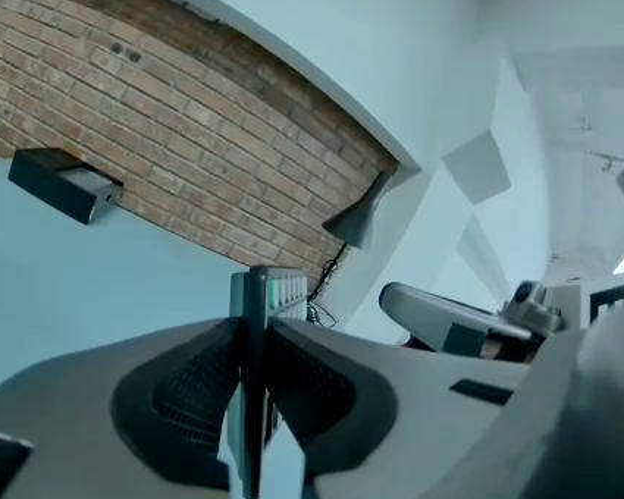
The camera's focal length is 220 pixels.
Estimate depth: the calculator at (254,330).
~4.0 inches
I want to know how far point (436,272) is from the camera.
~40.5 inches
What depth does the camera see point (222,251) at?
~28.0 inches
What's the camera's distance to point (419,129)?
~29.6 inches
